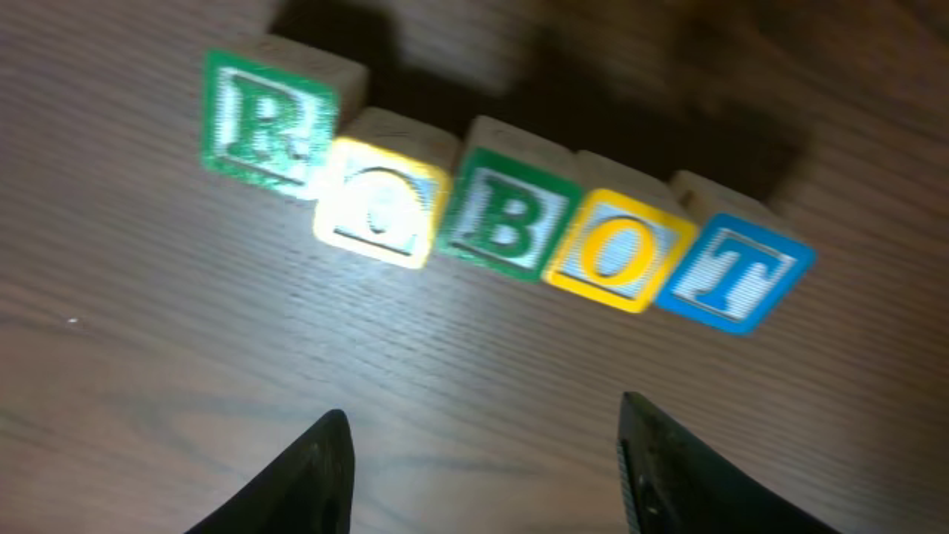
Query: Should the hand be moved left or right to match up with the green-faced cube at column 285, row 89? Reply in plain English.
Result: To reach the green-faced cube at column 285, row 89, the hand has to go left.
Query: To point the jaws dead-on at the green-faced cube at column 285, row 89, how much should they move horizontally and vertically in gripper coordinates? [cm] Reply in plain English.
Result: Aligning the claw with the green-faced cube at column 285, row 89 in gripper coordinates takes 4.1 centimetres to the left and 6.2 centimetres up.
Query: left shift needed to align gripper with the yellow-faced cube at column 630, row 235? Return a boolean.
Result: False
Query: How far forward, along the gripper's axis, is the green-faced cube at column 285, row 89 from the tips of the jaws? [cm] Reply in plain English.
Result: Along where the gripper points, the separation between its tips and the green-faced cube at column 285, row 89 is 4.0 centimetres.
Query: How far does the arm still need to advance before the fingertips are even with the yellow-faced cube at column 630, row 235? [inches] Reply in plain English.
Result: The approach-axis offset between the TCP and the yellow-faced cube at column 630, row 235 is 1.6 inches.
